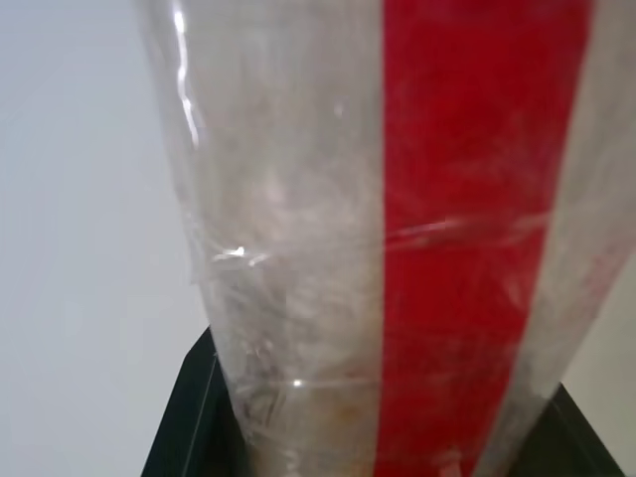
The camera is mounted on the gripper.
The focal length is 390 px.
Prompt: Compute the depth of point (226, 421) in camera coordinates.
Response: 7 cm

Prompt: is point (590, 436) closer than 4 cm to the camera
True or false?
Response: false

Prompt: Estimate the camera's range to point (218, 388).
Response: 7 cm

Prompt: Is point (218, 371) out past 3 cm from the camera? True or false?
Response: true

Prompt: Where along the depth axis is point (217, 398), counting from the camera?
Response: 7 cm

